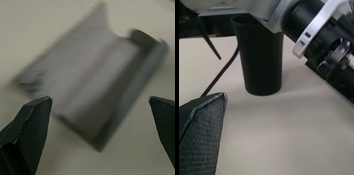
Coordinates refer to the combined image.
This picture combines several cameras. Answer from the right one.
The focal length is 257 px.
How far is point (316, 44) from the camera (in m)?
0.227
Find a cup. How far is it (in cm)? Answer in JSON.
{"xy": [257, 53], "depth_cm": 35.5}
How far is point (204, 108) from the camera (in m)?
0.080
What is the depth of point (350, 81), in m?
0.236
